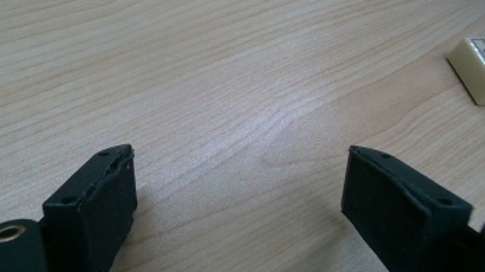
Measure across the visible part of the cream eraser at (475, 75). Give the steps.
True size ≈ 3.0 cm
Endpoints: (475, 39), (475, 101)
Size in pixels = 101 - 39 = 62 px
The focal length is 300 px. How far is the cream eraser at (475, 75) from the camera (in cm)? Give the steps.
Distance = focal length * true size / size in pixels = 300 * 3.0 / 62 = 14.5 cm
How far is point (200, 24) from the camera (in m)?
0.15
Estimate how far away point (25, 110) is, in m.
0.12
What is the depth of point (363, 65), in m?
0.15
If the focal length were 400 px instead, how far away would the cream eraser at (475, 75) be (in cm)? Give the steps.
Distance = focal length * true size / size in pixels = 400 * 3.0 / 62 = 19.4 cm
